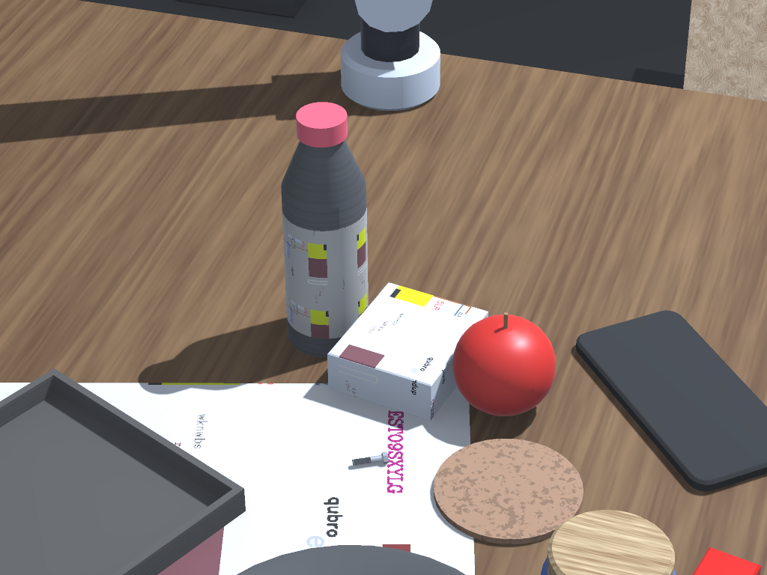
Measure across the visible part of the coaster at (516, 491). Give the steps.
Physical span ≈ 8.5 cm
Edge pixels: (434, 491), (583, 491)
Span in the image = 583 − 434 = 149 px
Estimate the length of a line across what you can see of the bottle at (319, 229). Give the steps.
Physical span ≈ 5.0 cm
Edge pixels: (283, 231), (366, 228)
Span in the image = √((366 − 283)² + (231 − 228)²) = 83 px
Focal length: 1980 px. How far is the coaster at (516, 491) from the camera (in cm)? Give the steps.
Distance from the camera = focal length × physical span / span in the image = 1980 × 8.5 / 149 = 113.0 cm
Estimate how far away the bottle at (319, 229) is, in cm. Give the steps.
Distance from the camera = focal length × physical span / span in the image = 1980 × 5.0 / 83 = 119.3 cm
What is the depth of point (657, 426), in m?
1.171
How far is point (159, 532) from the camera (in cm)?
110.8
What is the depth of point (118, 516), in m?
1.118
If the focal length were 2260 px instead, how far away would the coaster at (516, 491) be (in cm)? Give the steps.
Distance from the camera = focal length × physical span / span in the image = 2260 × 8.5 / 149 = 128.9 cm
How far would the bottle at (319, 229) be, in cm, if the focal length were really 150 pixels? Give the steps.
Distance from the camera = focal length × physical span / span in the image = 150 × 5.0 / 83 = 9.0 cm
